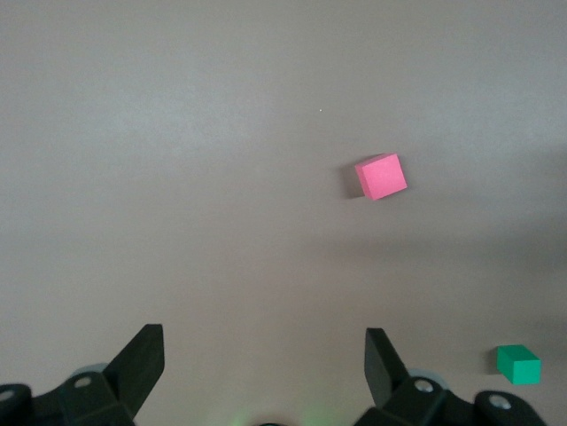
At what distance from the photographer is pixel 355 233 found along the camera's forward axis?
63.5 centimetres

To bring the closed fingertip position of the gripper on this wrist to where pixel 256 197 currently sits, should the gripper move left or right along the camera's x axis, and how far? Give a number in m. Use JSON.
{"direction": "left", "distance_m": 0.044}

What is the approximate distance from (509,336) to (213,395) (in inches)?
23.81

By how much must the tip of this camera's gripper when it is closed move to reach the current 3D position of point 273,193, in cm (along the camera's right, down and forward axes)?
(-1.3, -10.5, 45.8)

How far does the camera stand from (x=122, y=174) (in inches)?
24.30

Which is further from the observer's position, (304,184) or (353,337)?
(353,337)

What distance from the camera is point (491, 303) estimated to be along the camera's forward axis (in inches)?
25.95

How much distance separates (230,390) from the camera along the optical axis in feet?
2.288

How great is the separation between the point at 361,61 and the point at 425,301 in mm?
455

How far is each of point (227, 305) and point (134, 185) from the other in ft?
0.931

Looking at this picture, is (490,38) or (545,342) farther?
(545,342)

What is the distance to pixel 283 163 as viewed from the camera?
2.008 ft

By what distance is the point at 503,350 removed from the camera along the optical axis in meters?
0.666

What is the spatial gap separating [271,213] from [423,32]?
401mm

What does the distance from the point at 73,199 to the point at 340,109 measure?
0.510m

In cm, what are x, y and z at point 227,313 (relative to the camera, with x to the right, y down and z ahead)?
(-11.5, 18.8, 66.6)

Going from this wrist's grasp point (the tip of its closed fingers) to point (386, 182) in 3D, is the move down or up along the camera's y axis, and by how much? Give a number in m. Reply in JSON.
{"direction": "up", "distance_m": 0.118}

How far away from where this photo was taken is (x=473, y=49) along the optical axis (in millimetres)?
574

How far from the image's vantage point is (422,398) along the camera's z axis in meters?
0.099

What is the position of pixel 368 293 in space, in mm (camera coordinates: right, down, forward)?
(158, 146, 657)

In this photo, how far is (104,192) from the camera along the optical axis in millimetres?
623

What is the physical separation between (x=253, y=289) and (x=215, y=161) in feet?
0.822

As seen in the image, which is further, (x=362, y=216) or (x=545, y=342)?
(x=545, y=342)

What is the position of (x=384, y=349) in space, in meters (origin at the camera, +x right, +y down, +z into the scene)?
(0.037, 0.050, 0.129)

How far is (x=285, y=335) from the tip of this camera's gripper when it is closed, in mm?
537
